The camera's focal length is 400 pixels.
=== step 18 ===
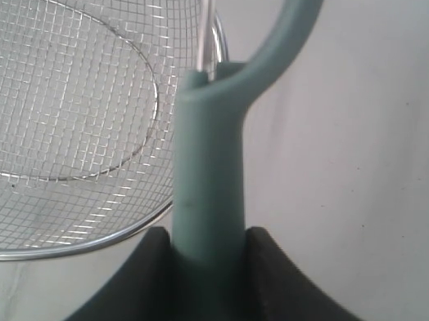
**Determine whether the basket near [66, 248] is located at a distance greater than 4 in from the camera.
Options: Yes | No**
Yes

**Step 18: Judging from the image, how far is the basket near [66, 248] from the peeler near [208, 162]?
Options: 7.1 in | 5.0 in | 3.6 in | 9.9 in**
5.0 in

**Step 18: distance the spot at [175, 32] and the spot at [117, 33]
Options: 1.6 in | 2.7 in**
1.6 in

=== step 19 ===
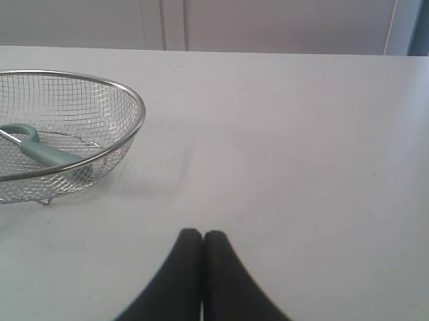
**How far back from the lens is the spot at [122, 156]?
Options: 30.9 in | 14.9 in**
14.9 in

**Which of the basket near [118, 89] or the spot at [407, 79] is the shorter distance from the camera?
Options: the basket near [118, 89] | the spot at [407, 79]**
the basket near [118, 89]

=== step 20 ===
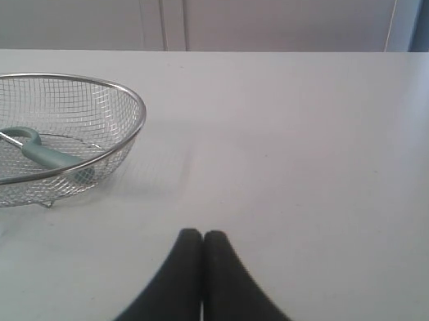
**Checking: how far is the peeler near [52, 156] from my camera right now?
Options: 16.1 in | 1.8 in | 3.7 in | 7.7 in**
16.1 in

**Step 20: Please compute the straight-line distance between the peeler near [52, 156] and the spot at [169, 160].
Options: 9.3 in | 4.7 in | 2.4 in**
4.7 in

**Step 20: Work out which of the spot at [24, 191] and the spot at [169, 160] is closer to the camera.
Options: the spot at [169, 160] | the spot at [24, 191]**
the spot at [24, 191]

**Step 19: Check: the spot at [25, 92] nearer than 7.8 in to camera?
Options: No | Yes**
No

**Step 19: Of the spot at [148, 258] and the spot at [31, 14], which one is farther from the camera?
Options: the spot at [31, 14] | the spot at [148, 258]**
the spot at [31, 14]

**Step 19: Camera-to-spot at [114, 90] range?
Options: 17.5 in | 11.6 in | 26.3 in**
17.5 in

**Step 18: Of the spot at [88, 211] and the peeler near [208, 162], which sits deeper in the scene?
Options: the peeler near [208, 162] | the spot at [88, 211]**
the spot at [88, 211]

